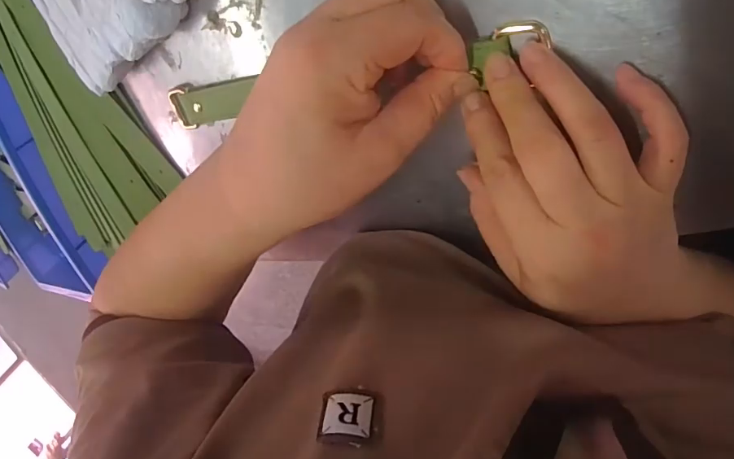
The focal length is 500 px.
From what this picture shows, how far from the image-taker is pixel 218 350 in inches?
11.34

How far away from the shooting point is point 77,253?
0.52 m

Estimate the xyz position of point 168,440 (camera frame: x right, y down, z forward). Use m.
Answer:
(-0.101, 0.109, 0.221)

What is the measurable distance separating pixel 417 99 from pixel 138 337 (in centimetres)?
22.5

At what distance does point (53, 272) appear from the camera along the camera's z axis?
76.3 centimetres

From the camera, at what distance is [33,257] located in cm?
75.0

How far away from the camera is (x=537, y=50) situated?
7.95 inches

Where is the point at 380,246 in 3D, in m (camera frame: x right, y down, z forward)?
(0.008, 0.011, 0.306)

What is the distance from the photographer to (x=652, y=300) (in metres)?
0.22

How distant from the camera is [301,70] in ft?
0.61

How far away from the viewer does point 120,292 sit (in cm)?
29.6

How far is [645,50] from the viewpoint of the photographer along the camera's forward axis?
7.43 inches

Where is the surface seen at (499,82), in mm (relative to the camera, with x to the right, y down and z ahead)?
(59, -65, 211)
